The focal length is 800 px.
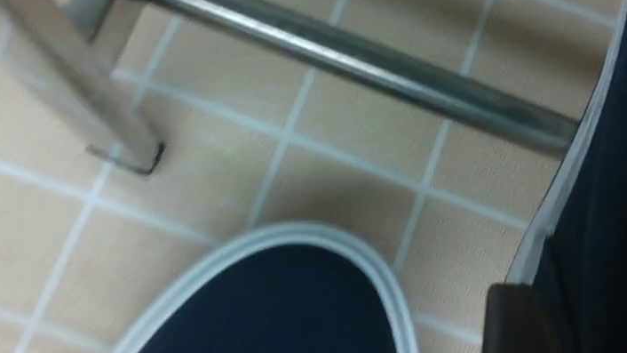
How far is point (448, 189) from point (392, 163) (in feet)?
0.067

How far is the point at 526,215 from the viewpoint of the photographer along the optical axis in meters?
0.262

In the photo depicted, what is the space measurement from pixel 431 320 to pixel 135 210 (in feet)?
0.326

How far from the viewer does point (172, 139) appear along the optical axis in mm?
263

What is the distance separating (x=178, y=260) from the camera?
0.835 feet

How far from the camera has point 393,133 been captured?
266mm

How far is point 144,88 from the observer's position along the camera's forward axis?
266 mm

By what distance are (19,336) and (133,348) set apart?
0.112ft

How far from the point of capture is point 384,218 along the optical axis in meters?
0.259

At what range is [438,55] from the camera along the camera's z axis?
0.895 ft

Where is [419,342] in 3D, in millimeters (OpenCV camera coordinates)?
(33, 52, 250)

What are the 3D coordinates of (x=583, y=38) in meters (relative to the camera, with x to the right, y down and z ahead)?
(0.095, -0.049, 0.277)

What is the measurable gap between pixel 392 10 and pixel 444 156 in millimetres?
55

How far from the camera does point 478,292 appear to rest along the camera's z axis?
0.838 feet

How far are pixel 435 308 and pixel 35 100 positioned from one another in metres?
0.144

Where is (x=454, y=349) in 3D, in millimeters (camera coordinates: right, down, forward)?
(44, 54, 251)

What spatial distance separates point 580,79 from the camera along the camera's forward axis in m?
0.273

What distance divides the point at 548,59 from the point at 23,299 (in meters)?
0.187
